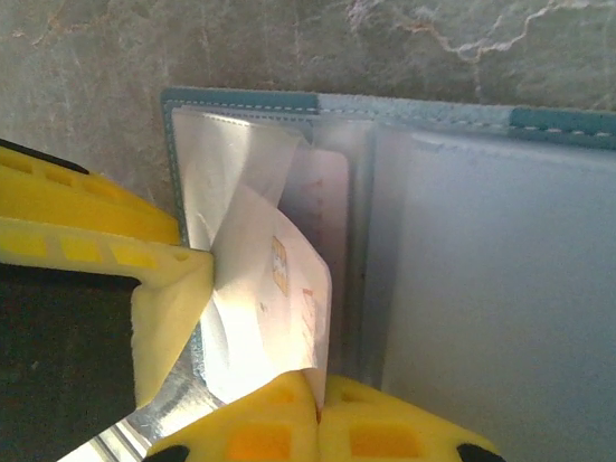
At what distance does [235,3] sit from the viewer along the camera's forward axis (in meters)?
0.11

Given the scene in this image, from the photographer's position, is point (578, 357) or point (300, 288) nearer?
point (578, 357)

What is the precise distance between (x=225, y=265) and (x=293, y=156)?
4.0 cm

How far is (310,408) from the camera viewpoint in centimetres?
7.5

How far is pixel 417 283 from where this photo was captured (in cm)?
8.7

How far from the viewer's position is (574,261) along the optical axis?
0.223 ft

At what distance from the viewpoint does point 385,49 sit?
86mm

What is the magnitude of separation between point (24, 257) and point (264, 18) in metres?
0.07

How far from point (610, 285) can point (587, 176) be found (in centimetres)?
1.8

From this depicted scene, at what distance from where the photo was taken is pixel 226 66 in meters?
0.12

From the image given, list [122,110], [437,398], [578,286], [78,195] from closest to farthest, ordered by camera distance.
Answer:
[578,286], [437,398], [78,195], [122,110]

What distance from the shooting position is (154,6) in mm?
132

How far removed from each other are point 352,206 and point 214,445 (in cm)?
5.2

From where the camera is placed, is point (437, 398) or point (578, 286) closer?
point (578, 286)

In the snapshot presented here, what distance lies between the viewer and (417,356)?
0.09m

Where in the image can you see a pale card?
[276,302]

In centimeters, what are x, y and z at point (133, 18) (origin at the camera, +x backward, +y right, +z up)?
(-14.1, -5.6, 6.8)

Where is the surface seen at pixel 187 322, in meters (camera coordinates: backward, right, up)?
(-0.115, -0.031, -0.024)
